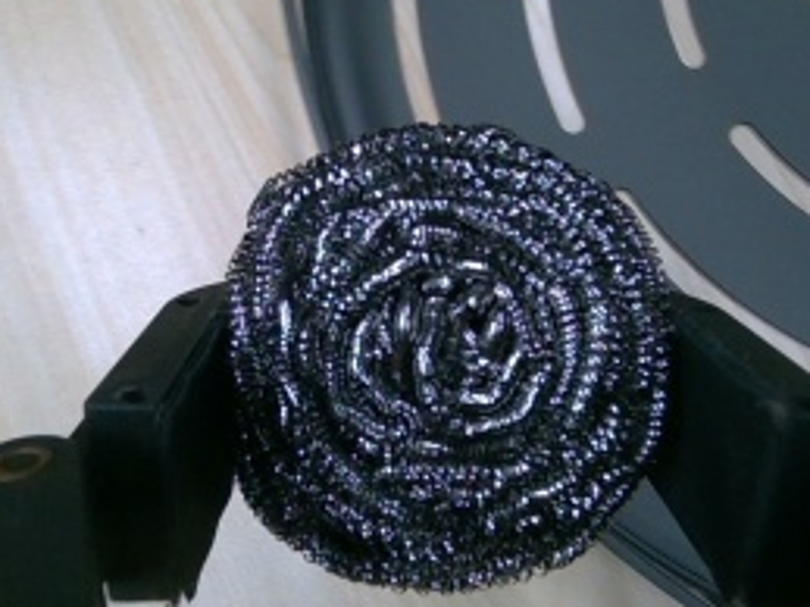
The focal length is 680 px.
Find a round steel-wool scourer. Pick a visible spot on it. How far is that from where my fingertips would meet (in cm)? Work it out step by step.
Where the fingertips would meet: at (421, 330), depth: about 11.2 cm
Round steel-wool scourer: at (448, 289), depth: about 7.4 cm
Ahead = object depth - fingertip depth = 7.4 - 11.2 = -3.8 cm
Right of the fingertips: about 0.0 cm
Down from the fingertips: about -0.7 cm
Straight-line distance = sqrt(ahead^2 + right^2 + down^2) = sqrt((-3.8)^2 + 0.0^2 + (-0.7)^2) = 3.9 cm
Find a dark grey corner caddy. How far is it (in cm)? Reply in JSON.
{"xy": [761, 73], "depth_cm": 19.6}
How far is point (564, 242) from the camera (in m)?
0.076
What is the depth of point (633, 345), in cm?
7.7
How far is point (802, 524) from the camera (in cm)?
6.7
